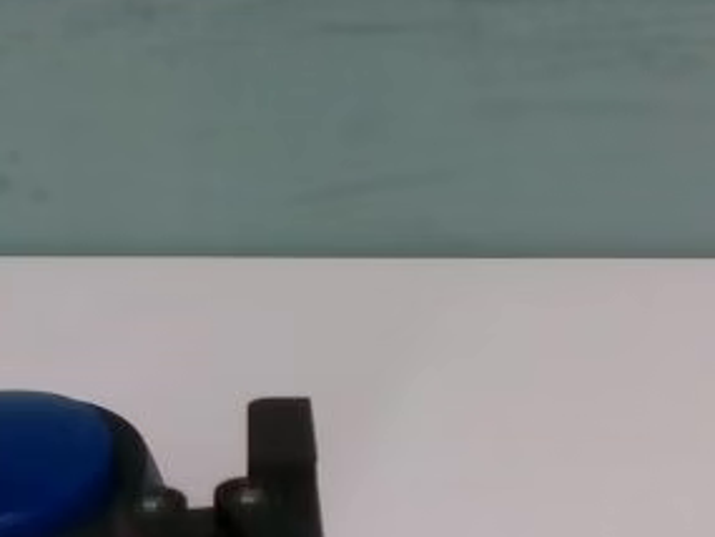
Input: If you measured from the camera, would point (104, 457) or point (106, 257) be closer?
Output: Point (104, 457).
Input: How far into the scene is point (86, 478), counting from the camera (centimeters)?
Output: 30.2 cm.
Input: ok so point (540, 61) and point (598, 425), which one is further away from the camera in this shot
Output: Point (540, 61).
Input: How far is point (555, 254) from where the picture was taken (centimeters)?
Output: 49.7 cm.
